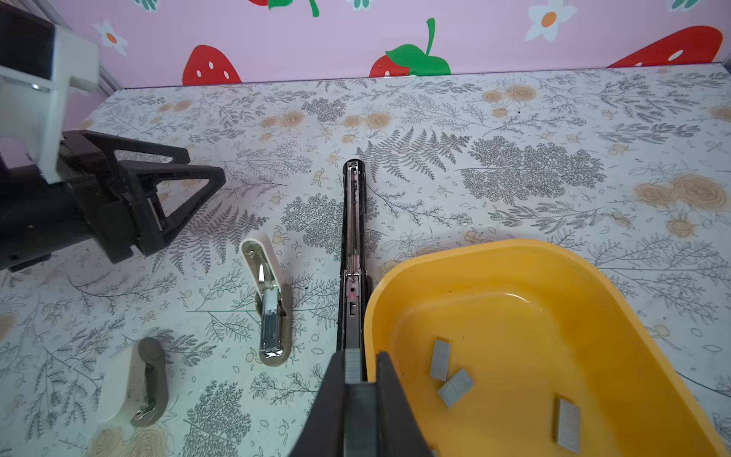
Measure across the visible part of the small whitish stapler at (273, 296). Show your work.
Actual span ≈ 3.3 cm
Opposite edges: (255, 300), (291, 293)
Apparent span = √((291 − 255)² + (300 − 293)²) = 37 px
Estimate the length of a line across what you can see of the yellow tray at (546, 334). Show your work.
Actual span ≈ 16.3 cm
Opposite edges: (365, 348), (658, 347)
Apparent span = √((658 − 365)² + (348 − 347)²) = 293 px
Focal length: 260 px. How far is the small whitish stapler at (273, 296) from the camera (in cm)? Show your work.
Distance = focal length × actual span / apparent span = 260 × 3.3 / 37 = 23.2 cm
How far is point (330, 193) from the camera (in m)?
0.33
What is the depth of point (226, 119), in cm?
46.0
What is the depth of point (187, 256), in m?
0.31
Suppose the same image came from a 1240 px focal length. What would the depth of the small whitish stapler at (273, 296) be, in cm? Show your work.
Distance = focal length × actual span / apparent span = 1240 × 3.3 / 37 = 110.6 cm
